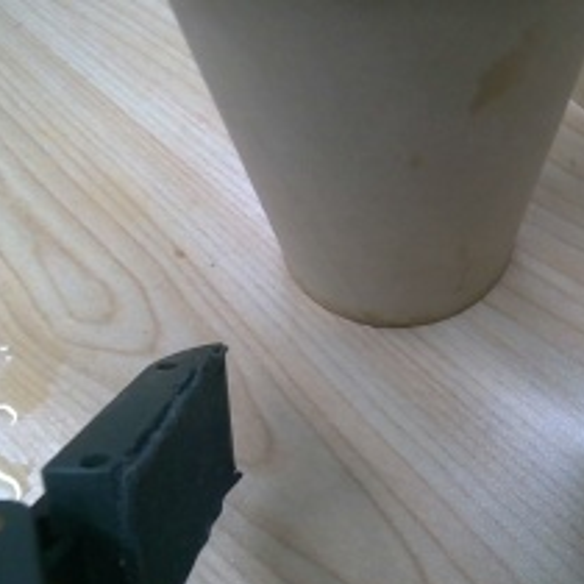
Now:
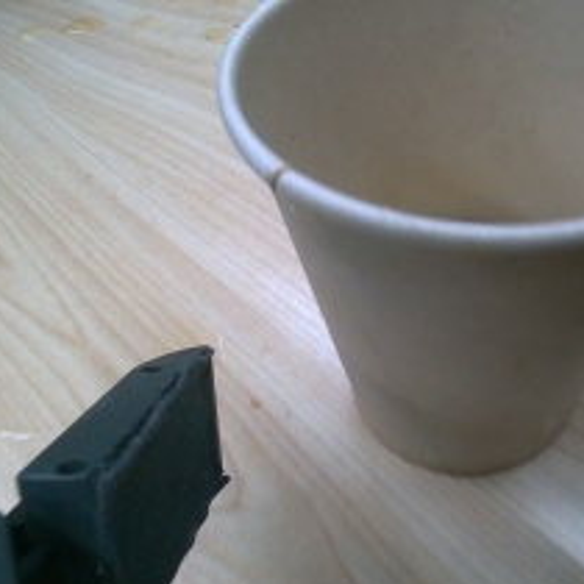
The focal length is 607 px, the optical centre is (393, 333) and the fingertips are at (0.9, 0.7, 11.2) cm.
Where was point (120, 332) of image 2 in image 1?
[44, 181]
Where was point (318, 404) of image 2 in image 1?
[244, 255]
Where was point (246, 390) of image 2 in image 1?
[170, 240]
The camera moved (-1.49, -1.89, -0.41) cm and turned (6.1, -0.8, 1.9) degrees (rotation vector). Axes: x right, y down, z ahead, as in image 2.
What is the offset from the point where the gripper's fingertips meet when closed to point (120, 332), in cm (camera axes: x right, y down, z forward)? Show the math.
Match in image 1: (44, 181)
Lens distortion: small
Corrected for the turn = (44, 181) rotated by (-6.1, 0.8, -1.9) degrees = (58, 260)
Shift in y = 260 - 332 = -72 px
Pixels from centre = 260 - 333 = -73 px
Depth = (focal length · move down - pixels from centre · move ahead) / shift = (607 · (-1.89) - (-73) · (-0.41)) / (-72) = (-1147.23 - 29.93) / (-72) = -1177.16 / (-72) = 16.3 cm
Right of the camera = (x - centre x) · depth / focal length = (120 - 393) · 16.3 / 607 = -7.3 cm
Down from the camera = (y - centre y) · depth / focal length = (332 - 333) · 16.3 / 607 = 0.0 cm
Offset = (right, down, depth) - fingertips = (-7.3, 0.0, 16.3) - (0.9, 0.7, 11.2) = (-8.2, -0.7, 5.1) cm
Between the fingers? no
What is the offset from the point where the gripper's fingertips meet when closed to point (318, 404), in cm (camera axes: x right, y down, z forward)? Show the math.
Match in image 1: (244, 255)
Lens distortion: small
Corrected for the turn = (244, 255) rotated by (-6.1, 0.8, -1.9) degrees = (253, 325)
Shift in y = 325 - 404 = -79 px
Pixels from centre = 325 - 333 = -8 px
Depth = (focal length · move down - pixels from centre · move ahead) / shift = (607 · (-1.89) - (-8) · (-0.41)) / (-79) = (-1147.23 - 3.28) / (-79) = -1150.51 / (-79) = 14.6 cm
Right of the camera = (x - centre x) · depth / focal length = (318 - 393) · 14.6 / 607 = -1.8 cm
Down from the camera = (y - centre y) · depth / focal length = (404 - 333) · 14.6 / 607 = 1.7 cm
Offset = (right, down, depth) - fingertips = (-1.8, 1.7, 14.6) - (0.9, 0.7, 11.2) = (-2.7, 1.0, 3.4) cm
Between the fingers? no
